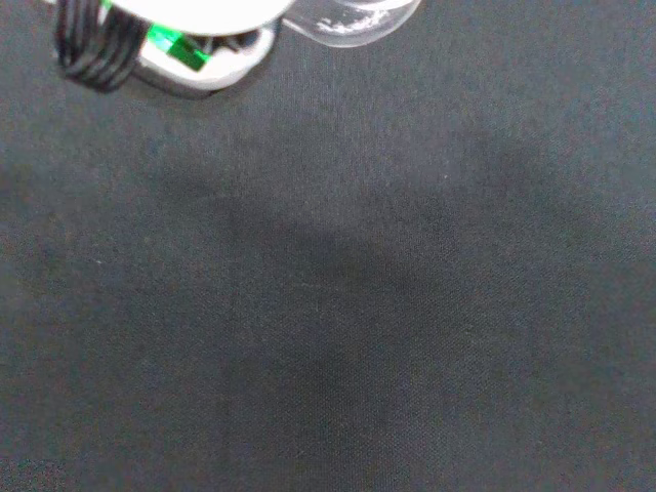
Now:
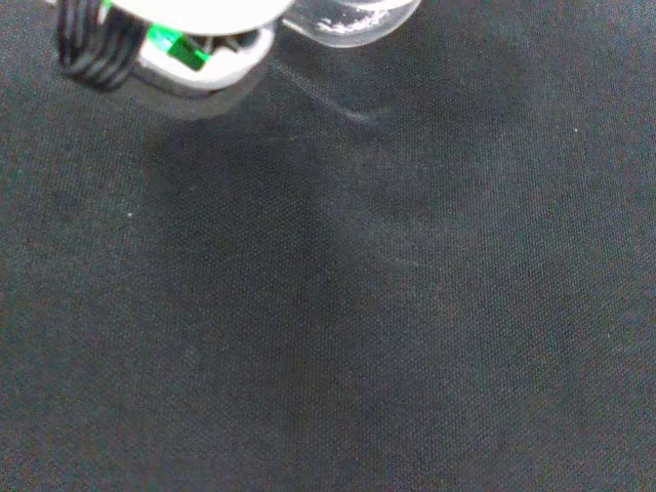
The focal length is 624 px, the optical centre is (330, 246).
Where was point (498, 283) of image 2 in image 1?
[388, 302]
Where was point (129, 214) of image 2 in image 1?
[99, 262]
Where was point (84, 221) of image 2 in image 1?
[65, 269]
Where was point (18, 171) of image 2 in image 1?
[14, 233]
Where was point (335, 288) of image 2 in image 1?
[260, 311]
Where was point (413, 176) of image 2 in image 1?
[322, 221]
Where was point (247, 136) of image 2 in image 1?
[191, 196]
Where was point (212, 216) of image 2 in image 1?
[164, 260]
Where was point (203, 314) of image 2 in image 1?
[157, 335]
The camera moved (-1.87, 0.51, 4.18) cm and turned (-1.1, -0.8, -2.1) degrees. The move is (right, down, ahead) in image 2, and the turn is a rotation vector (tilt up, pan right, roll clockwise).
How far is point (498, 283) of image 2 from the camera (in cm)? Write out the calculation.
Match in image 1: (388, 302)
Lens distortion: small
With the camera's turn undone = (388, 302) rotated by (1.1, 0.8, 2.1) degrees = (395, 292)
Disparity in x = 395 − 498 = -103 px
Pixels from centre = 395 − 330 = 65 px
Depth = (focal length × move right − pixels from centre × move ahead) / disparity = (624 × (-1.87) − 65 × 4.18) / (-103) = (-1166.88 − 271.7) / (-103) = -1438.58 / (-103) = 14.0 cm
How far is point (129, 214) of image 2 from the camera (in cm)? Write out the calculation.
Match in image 1: (99, 262)
Lens distortion: small
With the camera's turn undone = (99, 262) rotated by (1.1, 0.8, 2.1) degrees = (109, 242)
Disparity in y = 242 − 214 = 28 px
Pixels from centre = 242 − 246 = -4 px
Depth = (focal length × move down − pixels from centre × move ahead) / disparity = (624 × 0.51 − (-4) × 4.18) / 28 = (318.24 − (-16.72)) / 28 = 334.96 / 28 = 12.0 cm
